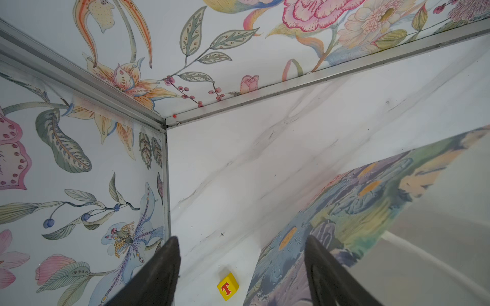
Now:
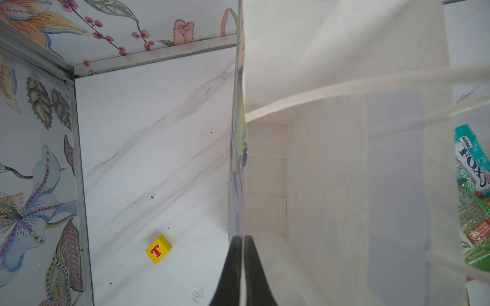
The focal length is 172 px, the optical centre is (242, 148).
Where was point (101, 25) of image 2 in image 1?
[188, 90]
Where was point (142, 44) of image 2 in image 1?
[215, 97]
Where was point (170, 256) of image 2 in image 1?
[237, 296]
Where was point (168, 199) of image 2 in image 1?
[235, 237]
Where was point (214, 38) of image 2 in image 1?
[275, 84]
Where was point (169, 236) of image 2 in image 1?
[236, 275]
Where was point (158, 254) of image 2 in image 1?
[228, 292]
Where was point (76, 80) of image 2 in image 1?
[167, 129]
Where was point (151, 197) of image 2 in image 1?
[222, 234]
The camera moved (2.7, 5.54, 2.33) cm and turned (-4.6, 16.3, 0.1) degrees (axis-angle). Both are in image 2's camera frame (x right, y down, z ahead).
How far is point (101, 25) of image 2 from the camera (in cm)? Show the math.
Same point in image 1: (188, 90)
Lens distortion: small, but non-square pixels can throw off triangulation
Depth by eye ≈ 32.1 cm
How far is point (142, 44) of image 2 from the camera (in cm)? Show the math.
Same point in image 1: (215, 97)
Lens distortion: small, but non-square pixels can throw off triangulation
Depth by eye ≈ 37.9 cm
